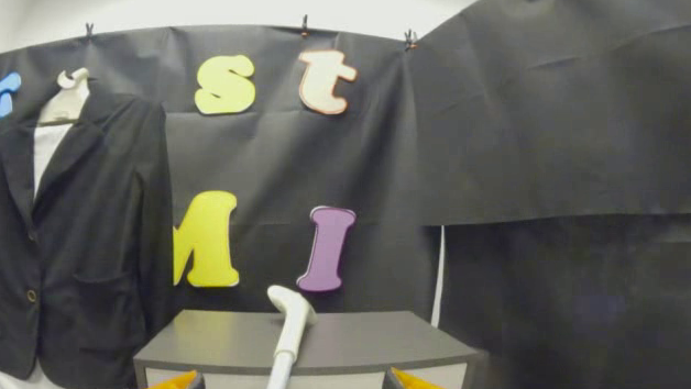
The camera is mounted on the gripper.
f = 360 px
(1) So which is further, the black blazer seen at (70,245) or the point at (443,77)?
Solution: the point at (443,77)
(2) Check which of the point at (388,28) and the point at (559,91) is farther from the camera.
Solution: the point at (388,28)
(3) Ranking the point at (387,300) and the point at (205,322) by distance from the camera, which comes out farther?
Solution: the point at (387,300)
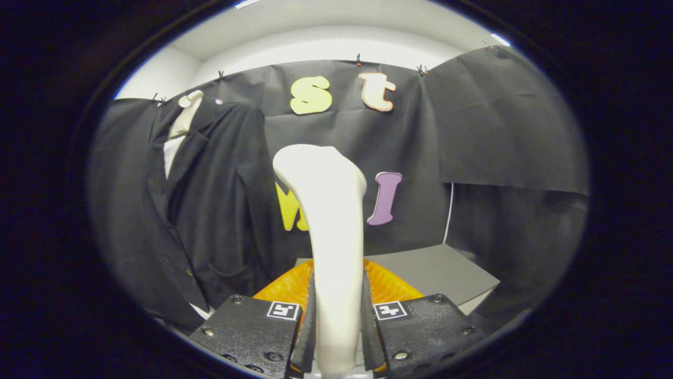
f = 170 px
(4) So which is further, the point at (267,265) or the grey table seen at (441,271)?
Solution: the grey table seen at (441,271)
(5) Check which of the dark suit jacket seen at (210,210) and the orange ribbed dish seen at (389,287) is farther from the camera.
Solution: the dark suit jacket
(6) Ranking the point at (208,252) and the point at (332,97) by distance from the camera, which comes out farther?
Solution: the point at (332,97)
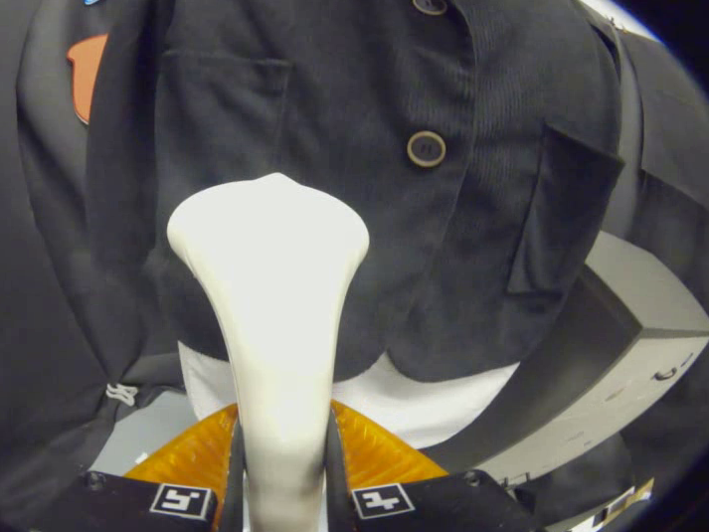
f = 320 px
(7) So which is further, the garment steamer seen at (269,312) or the dark jacket seen at (341,113)?
Solution: the dark jacket
(8) Check which of the white garment seen at (431,407) and the point at (487,221) is farther from the camera.
Solution: the white garment seen at (431,407)
(9) Ranking the point at (96,415) and the point at (223,63) by distance from the camera, which comes out farther?
Solution: the point at (96,415)
